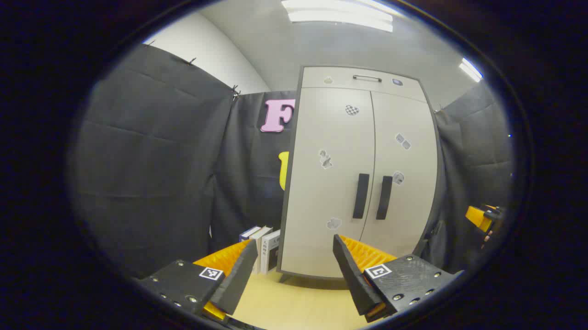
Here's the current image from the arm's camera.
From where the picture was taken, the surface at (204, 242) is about 87.2 cm away.
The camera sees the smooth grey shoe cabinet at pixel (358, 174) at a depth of 41.0 cm.
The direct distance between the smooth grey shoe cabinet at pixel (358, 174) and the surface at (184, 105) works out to 112.2 cm.
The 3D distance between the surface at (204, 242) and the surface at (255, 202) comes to 60.4 cm.
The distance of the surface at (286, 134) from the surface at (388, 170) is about 77.2 cm.
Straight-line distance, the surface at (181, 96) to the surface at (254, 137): 68.4 cm.
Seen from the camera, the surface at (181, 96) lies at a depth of 67.3 cm.
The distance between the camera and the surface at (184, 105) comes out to 72.4 cm.
